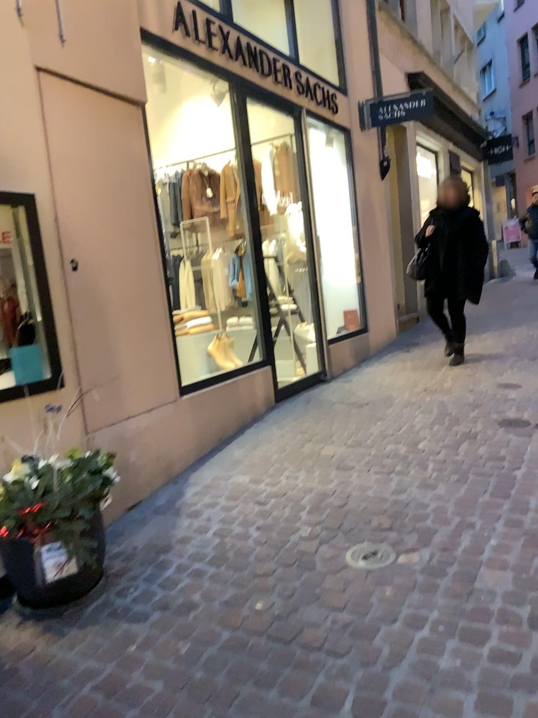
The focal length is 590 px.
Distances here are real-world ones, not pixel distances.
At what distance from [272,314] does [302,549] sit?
2514mm

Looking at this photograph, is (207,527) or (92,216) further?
(92,216)

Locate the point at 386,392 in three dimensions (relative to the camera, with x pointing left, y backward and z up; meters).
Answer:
(-0.96, -4.78, -0.34)

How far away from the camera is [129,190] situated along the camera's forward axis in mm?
3314

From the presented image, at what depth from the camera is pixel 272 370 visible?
4.69 meters

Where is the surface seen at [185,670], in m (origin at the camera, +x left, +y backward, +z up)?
(0.27, -1.90, -1.02)

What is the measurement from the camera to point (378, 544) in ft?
8.26

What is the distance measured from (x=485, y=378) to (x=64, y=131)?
363 centimetres

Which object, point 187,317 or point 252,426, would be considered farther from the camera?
point 187,317

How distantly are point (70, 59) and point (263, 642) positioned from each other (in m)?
2.75

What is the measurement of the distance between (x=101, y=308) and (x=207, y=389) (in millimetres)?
1081

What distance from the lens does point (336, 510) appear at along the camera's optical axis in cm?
287

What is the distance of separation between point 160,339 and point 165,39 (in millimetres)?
1904

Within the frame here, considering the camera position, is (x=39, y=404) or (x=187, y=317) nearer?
(x=39, y=404)

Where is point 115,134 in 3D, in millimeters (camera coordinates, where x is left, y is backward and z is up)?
(830, -3213, 1174)

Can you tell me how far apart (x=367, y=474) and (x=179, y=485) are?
1.06 metres

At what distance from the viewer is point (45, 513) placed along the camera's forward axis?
2.27 meters

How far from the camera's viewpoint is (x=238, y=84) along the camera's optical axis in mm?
4484

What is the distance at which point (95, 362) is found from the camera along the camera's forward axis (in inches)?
120

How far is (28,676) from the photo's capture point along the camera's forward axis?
197 cm

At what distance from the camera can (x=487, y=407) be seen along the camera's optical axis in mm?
4113

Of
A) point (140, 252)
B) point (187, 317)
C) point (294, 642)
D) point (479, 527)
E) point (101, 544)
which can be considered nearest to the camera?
point (294, 642)

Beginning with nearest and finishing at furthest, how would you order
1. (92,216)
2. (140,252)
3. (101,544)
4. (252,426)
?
(101,544) < (92,216) < (140,252) < (252,426)
